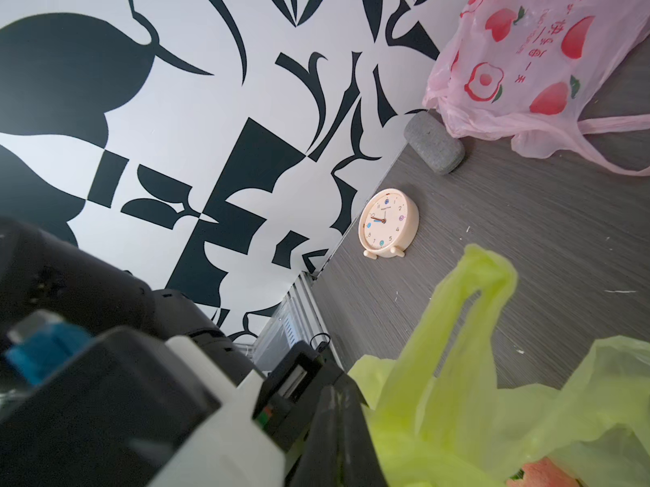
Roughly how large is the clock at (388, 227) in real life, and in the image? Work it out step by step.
Physical span: about 12.9 cm
Opposite edges: (388, 188), (388, 257)
Span in the image = 257 - 188 = 69 px
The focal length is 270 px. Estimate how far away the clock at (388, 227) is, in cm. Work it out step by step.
Depth = focal length * physical span / span in the image = 270 * 12.9 / 69 = 50.5 cm
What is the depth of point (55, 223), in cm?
46.1
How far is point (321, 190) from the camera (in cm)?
64.2
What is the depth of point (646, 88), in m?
0.312
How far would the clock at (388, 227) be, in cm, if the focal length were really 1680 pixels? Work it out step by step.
Depth = focal length * physical span / span in the image = 1680 * 12.9 / 69 = 314.1 cm
